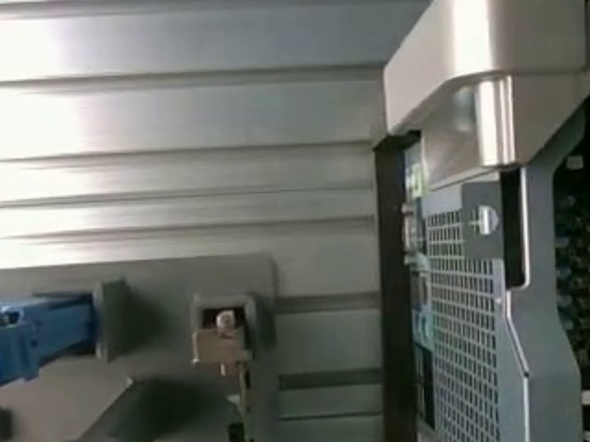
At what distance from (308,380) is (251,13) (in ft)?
0.63

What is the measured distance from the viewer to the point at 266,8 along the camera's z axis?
38.1 cm

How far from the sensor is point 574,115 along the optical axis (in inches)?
9.01

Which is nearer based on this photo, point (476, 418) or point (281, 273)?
point (476, 418)

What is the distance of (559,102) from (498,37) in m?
0.03

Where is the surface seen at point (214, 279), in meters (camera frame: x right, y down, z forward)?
(-0.041, 0.030, 0.372)

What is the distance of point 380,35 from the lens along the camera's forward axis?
38.3 centimetres

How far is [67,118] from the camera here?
1.233ft

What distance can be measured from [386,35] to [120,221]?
0.549ft

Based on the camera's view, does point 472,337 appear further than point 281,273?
No

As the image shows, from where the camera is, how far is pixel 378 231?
1.195 ft

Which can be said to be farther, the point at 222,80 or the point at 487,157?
the point at 222,80

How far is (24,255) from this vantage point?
0.37 metres

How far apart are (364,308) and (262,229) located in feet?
0.22

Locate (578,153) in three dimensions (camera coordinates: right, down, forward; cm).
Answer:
(13.9, -3.3, 36.3)

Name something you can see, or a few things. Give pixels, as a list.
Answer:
- gpu (233, 383)

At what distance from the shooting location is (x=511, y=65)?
0.21 meters

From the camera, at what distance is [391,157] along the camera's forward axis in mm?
363
